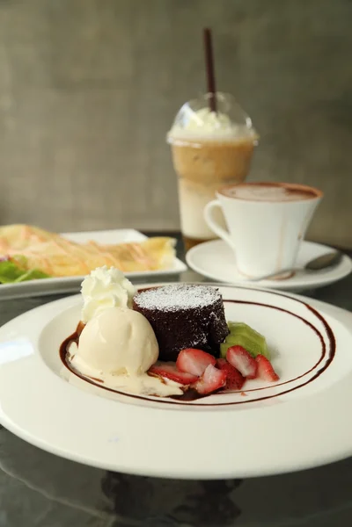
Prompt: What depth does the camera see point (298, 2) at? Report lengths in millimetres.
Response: Approx. 1224mm.

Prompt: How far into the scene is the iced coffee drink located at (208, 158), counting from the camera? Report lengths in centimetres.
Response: Approx. 91.8cm.

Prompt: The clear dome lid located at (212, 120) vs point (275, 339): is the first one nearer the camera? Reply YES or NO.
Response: NO.

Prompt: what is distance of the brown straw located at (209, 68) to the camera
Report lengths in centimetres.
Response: Approx. 94.3cm.

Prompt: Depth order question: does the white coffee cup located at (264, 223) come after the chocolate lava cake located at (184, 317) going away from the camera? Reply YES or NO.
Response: YES.

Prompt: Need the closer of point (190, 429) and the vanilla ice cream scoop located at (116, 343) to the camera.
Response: Point (190, 429).

